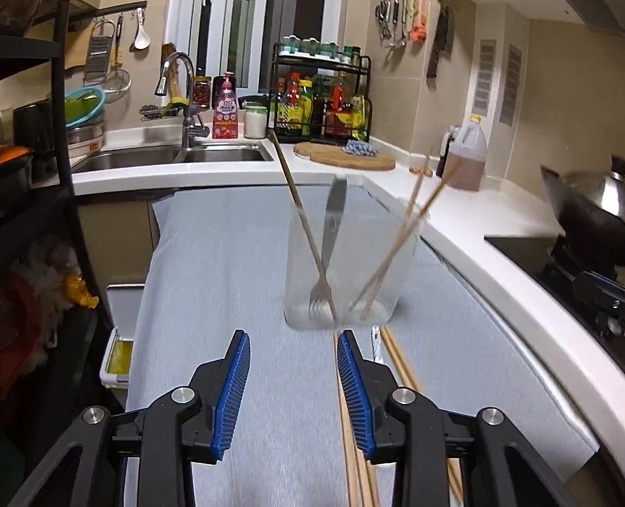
**Question:** what is distance of the oil jug at column 468, row 155 to the camera
Use cm. Leave out the unit.
**Answer:** 81.9

**Question:** Let me know the depth of the white patterned utensil at column 376, row 341. Use cm. Leave out the unit.
**Answer:** 35.4

**Question:** distance camera the bottle rack at column 319, row 94
Use cm. Leave out the unit.
**Answer:** 114.7

**Question:** What's the distance from my viewpoint to the sink at column 176, row 155, in cm? Leave out the unit.
**Answer:** 95.2

